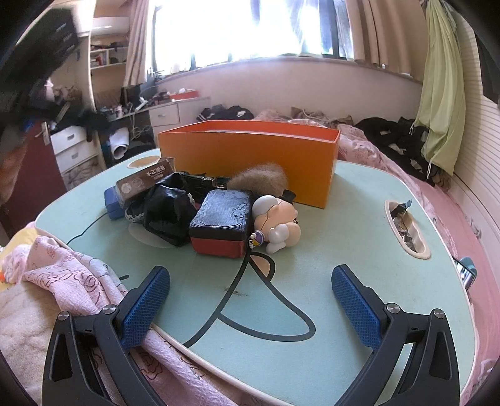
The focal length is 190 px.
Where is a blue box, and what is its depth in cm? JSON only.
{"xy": [112, 201], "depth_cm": 17.0}
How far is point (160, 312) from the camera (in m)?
0.094
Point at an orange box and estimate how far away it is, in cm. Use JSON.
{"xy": [250, 155], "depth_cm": 18.2}
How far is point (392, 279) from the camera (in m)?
0.105
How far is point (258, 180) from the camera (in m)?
0.153
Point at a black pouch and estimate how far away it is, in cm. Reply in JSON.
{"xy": [168, 209], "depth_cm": 13.9}
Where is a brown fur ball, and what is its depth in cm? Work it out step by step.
Pixel: (259, 178)
Endpoints: (229, 179), (287, 179)
Size in the image = 287 - 229 = 58 px
Physical size ≈ 5.0 cm
Distance from the camera = focal length * physical size / size in the image = 190 * 5.0 / 58 = 16.4 cm
